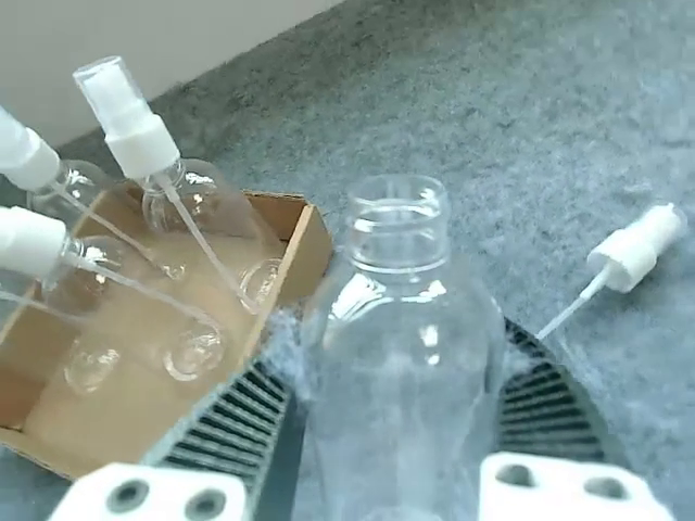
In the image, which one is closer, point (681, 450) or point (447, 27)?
point (681, 450)

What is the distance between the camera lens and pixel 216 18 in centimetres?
38.5

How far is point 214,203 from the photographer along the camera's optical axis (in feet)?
0.702

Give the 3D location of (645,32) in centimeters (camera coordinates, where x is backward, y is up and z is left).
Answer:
(-29.3, 13.5, -17.9)

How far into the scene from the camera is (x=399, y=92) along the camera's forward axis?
332mm

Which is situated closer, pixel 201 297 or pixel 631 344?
pixel 631 344

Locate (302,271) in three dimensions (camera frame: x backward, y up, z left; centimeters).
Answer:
(-24.5, -0.7, 2.2)

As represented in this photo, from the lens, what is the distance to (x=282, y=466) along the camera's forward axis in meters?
0.095

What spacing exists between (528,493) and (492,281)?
0.590 ft

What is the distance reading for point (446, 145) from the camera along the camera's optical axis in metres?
0.296

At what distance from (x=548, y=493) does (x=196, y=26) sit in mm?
406

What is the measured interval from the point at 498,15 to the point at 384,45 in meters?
0.080

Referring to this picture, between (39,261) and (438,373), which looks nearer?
(438,373)

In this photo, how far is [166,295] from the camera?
28.8cm

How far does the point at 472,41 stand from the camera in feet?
1.096

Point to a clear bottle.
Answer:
[395,326]

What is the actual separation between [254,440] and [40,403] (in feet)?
0.802

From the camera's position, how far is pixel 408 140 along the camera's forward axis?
12.09 inches
